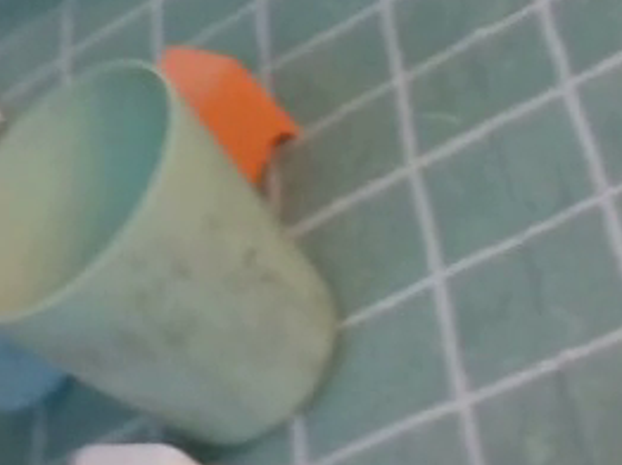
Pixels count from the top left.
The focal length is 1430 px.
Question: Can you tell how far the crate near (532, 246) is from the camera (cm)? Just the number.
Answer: No crate in view

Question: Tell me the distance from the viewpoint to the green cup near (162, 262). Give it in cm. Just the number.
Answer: 34.4

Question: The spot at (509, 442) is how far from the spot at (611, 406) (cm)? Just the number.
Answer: 2.6

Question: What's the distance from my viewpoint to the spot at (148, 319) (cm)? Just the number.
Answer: 35.0

